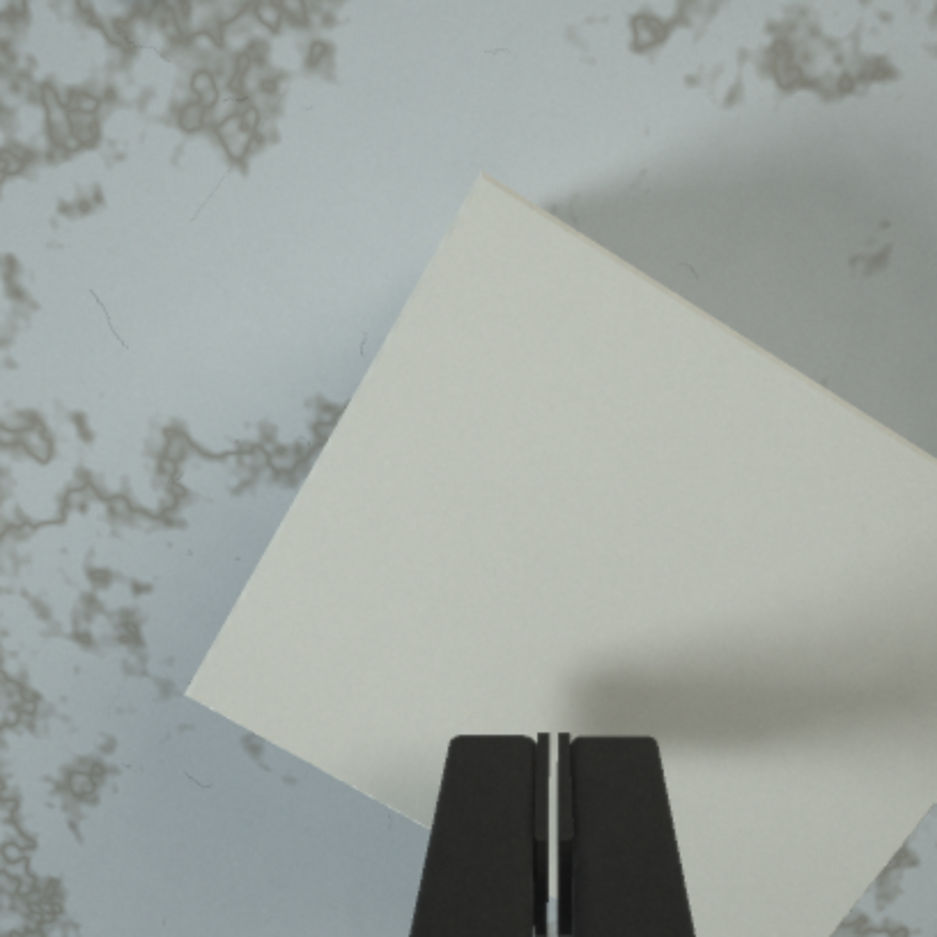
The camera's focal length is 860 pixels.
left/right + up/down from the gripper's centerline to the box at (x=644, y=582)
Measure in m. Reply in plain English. Translate 0.01 m right and 0.02 m up.
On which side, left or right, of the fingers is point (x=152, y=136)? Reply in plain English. The answer is left.
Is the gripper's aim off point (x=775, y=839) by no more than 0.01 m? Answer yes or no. No
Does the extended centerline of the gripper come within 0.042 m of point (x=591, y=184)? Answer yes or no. No
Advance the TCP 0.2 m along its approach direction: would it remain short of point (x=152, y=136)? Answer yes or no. No
